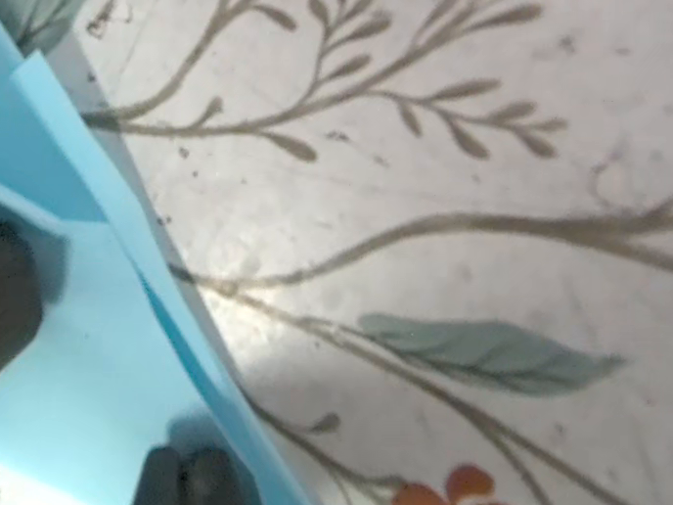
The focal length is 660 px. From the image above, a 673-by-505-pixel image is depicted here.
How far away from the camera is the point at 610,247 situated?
83 millimetres

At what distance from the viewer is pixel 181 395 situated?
3.93 inches

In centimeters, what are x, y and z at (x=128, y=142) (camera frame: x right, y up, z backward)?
(-3.1, 1.5, -9.2)

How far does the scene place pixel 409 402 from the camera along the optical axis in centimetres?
9.4

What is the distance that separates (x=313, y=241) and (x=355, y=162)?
1.2cm

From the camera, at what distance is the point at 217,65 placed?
0.086 metres

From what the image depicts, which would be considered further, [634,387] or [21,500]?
[21,500]

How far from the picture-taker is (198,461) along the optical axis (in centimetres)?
9.3

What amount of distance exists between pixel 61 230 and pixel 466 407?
0.061 m

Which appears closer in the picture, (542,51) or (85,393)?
(542,51)

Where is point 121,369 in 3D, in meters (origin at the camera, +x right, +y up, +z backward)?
(-0.033, -0.017, -0.101)

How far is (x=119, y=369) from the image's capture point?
10.1 centimetres

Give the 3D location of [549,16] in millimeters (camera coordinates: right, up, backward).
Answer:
(23, 25, -77)

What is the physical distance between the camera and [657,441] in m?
0.089

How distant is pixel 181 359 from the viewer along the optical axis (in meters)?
0.098

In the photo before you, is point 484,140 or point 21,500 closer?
point 484,140

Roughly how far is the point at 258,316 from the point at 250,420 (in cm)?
1.4

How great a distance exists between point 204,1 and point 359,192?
3.2 centimetres

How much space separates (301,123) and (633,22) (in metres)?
0.038

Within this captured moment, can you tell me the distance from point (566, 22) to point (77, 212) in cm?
7.0

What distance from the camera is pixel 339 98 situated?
8.4cm
